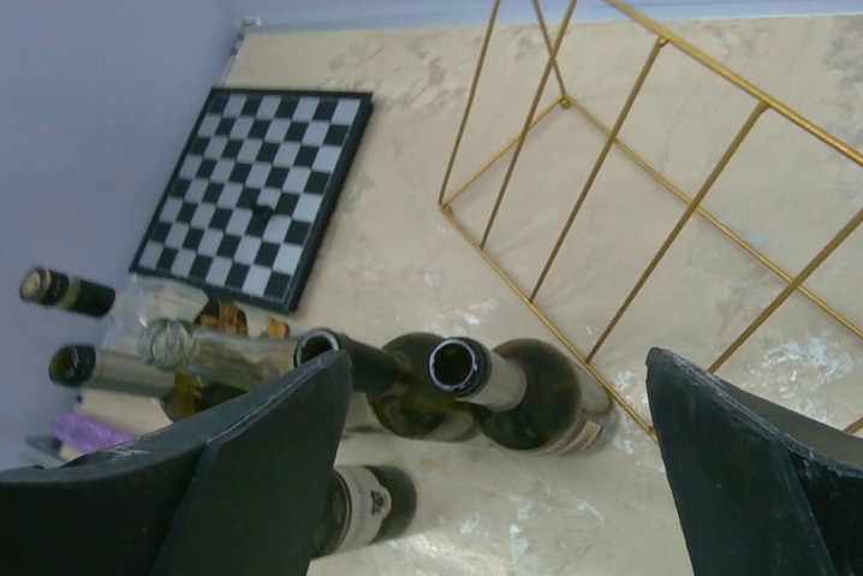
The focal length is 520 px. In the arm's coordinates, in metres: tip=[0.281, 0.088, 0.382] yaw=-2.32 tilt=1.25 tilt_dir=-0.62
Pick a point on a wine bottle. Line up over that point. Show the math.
Wine bottle: at (406, 408)
Going straight down, the gripper lands at: (637, 480)
Gap right in the image ≈ -0.119 m
Gap up in the image ≈ 0.033 m
Image right, in the arm's axes = (cos(yaw), sin(yaw)) = (cos(-2.32), sin(-2.32)) = (-0.681, -0.732)
Image up, in the arm's axes = (-sin(yaw), cos(yaw)) = (0.732, -0.681)
Move = gap right × image right + gap up × image up = -0.119 × (-0.681, -0.732) + 0.033 × (0.732, -0.681) = (0.105, 0.065) m
New position = tip + move = (0.281, 0.088) + (0.105, 0.065) = (0.386, 0.153) m
Length of the move = √(0.105² + 0.065²) = 0.123 m
Lined up before moving (within 0.02 m)? 0.123 ≥ 0.02, so no
